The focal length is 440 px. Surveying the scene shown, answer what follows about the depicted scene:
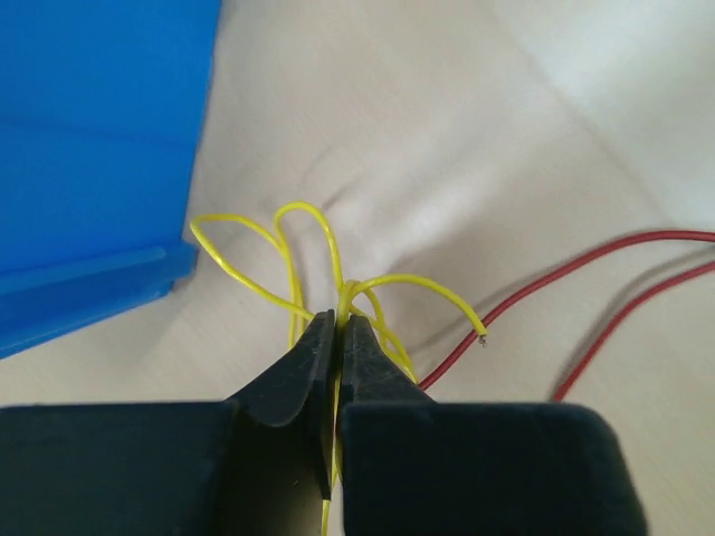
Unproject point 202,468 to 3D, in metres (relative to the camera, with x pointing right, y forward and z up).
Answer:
(-0.013, 0.035, -0.016)

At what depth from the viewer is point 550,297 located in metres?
0.17

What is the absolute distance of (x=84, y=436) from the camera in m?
0.03

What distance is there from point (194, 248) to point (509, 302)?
14.2 cm

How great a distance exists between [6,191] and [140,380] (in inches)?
5.69

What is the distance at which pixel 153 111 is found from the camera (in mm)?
163

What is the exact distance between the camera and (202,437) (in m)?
0.04

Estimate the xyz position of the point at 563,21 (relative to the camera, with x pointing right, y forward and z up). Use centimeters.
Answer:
(7.0, 14.8, 8.7)

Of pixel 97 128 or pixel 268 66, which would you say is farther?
pixel 268 66

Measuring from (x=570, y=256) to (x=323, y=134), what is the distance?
4.26 inches

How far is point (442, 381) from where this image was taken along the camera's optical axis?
0.612 feet

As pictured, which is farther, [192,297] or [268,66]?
[192,297]

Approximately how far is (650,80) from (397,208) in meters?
0.10

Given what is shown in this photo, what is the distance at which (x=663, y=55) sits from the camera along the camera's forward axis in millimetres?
142

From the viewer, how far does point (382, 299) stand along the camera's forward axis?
0.614 ft

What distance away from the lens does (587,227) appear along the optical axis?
0.521 feet

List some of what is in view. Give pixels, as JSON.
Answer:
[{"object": "yellow cable", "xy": [413, 278]}]
